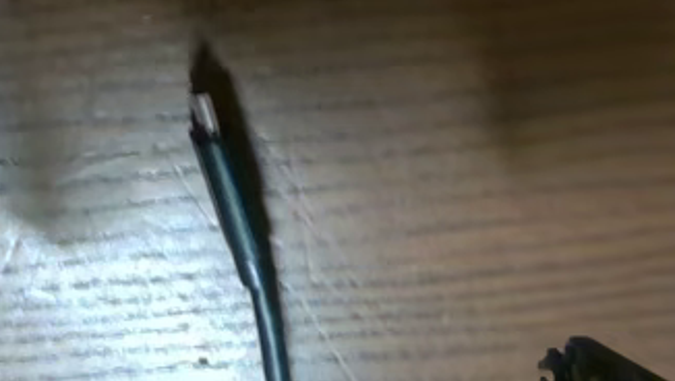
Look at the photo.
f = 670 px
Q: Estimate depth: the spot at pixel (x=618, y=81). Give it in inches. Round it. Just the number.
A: 5
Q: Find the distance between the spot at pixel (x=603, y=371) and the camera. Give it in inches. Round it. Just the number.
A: 3
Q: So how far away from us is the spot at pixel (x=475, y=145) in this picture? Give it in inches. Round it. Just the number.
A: 5
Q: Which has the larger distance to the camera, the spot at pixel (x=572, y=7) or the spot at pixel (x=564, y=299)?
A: spot at pixel (x=564, y=299)
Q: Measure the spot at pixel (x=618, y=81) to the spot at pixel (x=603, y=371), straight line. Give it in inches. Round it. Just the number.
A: 2
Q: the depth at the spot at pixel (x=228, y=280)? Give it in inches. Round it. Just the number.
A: 5
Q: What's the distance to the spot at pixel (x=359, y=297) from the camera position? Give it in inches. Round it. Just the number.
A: 5
